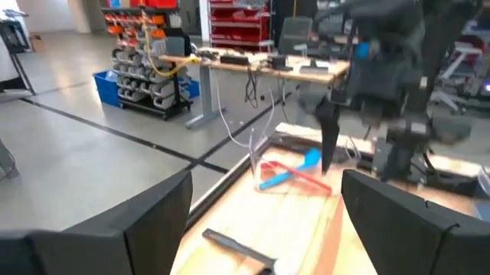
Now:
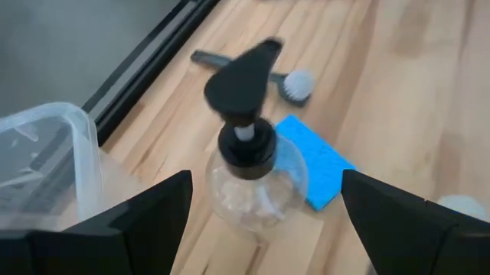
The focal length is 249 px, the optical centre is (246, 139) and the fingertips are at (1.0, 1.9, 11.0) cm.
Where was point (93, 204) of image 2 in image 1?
out of view
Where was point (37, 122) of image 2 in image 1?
out of view
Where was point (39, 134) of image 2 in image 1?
out of view
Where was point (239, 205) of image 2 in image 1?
out of view
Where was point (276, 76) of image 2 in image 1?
[268, 259]
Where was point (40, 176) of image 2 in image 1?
out of view
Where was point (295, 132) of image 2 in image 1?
out of view
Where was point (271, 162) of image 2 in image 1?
out of view
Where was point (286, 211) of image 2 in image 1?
out of view
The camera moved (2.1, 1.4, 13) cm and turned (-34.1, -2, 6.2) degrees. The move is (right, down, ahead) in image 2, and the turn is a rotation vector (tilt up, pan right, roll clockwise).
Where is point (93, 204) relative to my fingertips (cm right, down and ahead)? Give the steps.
Match in image 1: out of view, so can't triangulate
Estimated depth ≈ 14.1 cm
Right of the camera = (x - centre x) * depth / focal length = (93 - 246) * 14.1 / 249 = -8.7 cm
Down from the camera = (y - centre y) * depth / focal length = (204 - 139) * 14.1 / 249 = 3.7 cm
Offset = (right, down, depth) - fingertips = (-8.7, 3.7, 14.1) - (1.0, 1.9, 11.0) = (-9.7, 1.8, 3.1) cm
Is that point where the fingertips would close? no
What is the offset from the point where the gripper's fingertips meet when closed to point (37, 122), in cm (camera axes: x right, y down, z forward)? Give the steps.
Match in image 1: out of view, so can't triangulate
Estimated depth ≈ 16.8 cm
Right of the camera ≈ -14.3 cm
Down from the camera ≈ -1.2 cm
Offset = (right, down, depth) - fingertips = (-14.3, -1.2, 16.8) - (1.0, 1.9, 11.0) = (-15.3, -3.1, 5.8) cm
Is that point where the fingertips would close? no
